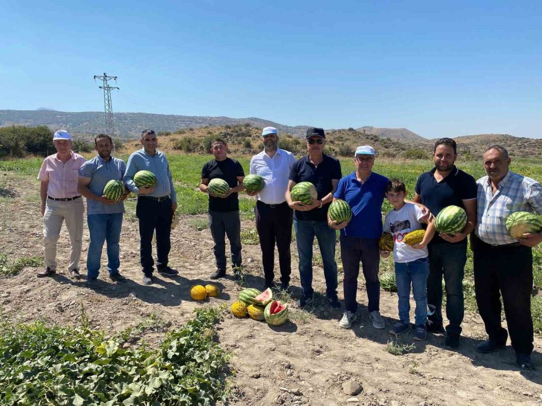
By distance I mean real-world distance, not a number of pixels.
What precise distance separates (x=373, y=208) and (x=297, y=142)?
48419mm

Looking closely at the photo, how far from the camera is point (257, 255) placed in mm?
8508

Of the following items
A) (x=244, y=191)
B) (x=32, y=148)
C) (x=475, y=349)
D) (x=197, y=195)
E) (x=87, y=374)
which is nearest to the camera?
(x=87, y=374)

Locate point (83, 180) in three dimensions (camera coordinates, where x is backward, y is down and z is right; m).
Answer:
(-6.12, -0.39, -3.26)

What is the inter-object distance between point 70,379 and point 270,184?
3797 mm

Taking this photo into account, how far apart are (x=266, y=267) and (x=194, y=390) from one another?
10.3ft

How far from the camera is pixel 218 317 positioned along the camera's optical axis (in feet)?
17.5

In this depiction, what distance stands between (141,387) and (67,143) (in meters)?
4.75

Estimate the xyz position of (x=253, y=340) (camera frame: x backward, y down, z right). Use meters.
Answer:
(-4.83, 1.88, -0.24)

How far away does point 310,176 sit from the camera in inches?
216

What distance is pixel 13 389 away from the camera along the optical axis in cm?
341

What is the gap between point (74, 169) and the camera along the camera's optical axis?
6383 millimetres

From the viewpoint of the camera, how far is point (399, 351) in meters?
4.56

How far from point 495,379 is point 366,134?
6910 cm

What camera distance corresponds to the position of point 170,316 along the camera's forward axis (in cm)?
543

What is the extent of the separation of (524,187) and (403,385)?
2.66 meters

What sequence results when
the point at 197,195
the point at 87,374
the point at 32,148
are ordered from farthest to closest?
the point at 32,148 > the point at 197,195 > the point at 87,374

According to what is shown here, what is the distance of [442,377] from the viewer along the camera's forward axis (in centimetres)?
411

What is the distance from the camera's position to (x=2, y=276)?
6.65m

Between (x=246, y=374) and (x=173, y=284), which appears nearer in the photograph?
(x=246, y=374)

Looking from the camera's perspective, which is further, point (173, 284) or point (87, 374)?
point (173, 284)

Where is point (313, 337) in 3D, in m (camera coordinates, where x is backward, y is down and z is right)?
(-4.94, 1.89, 0.60)

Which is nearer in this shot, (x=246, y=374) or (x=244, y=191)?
(x=246, y=374)
